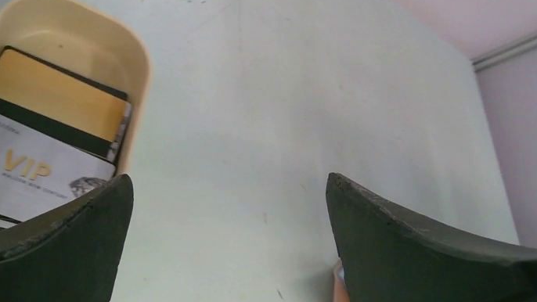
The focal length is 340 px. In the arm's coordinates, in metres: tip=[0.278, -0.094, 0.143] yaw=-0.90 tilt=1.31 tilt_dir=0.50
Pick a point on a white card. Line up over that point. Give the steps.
White card: at (12, 171)
Spot straight below the gripper: (132, 221)
Gap right in the image ≈ -0.083 m
Gap up in the image ≈ 0.020 m
Image right, in the arm's axes = (cos(yaw), sin(yaw)) = (cos(-0.90), sin(-0.90)) = (0.622, -0.783)
Image up, in the arm's axes = (-sin(yaw), cos(yaw)) = (0.783, 0.622)
Move = gap right × image right + gap up × image up = -0.083 × (0.622, -0.783) + 0.020 × (0.783, 0.622) = (-0.036, 0.077) m
New position = tip + move = (0.278, -0.094) + (-0.036, 0.077) = (0.242, -0.017) m
Length of the move = √((-0.036)² + 0.077²) = 0.085 m
Lined up before the move (within 0.02 m)? 0.085 ≥ 0.02, so no
